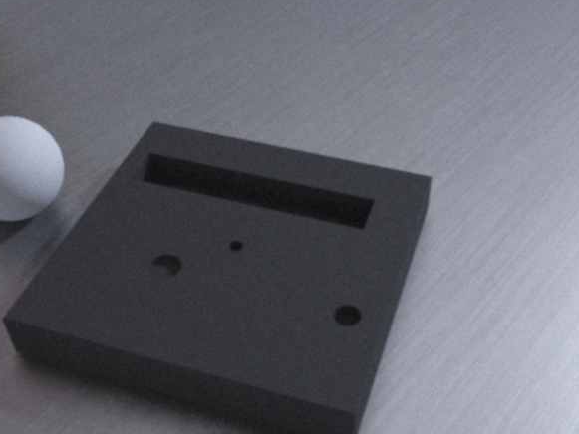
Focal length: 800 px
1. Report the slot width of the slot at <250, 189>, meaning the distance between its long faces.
about 2 centimeters
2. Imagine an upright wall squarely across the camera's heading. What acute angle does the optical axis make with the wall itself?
about 46°
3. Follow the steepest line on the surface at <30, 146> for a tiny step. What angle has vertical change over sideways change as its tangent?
about 43°
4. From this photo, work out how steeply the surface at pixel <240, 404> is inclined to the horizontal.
about 90°
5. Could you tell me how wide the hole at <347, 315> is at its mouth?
about 1 centimeter
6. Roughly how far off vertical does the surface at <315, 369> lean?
about 90°
